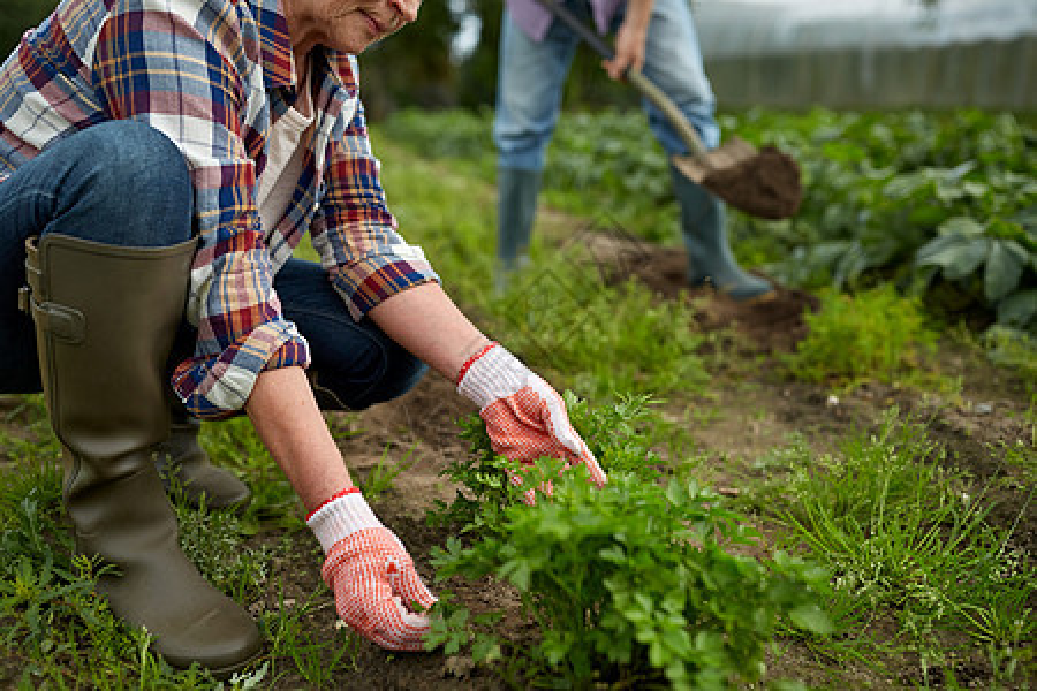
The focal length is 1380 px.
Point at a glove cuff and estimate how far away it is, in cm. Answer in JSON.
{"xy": [342, 519], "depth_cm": 128.7}
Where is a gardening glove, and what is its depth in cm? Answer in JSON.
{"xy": [369, 574], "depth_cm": 126.5}
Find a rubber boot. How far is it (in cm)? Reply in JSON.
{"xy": [118, 436], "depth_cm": 133.9}
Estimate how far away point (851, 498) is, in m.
1.618
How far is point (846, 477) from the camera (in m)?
1.649
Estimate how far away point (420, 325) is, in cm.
149.0
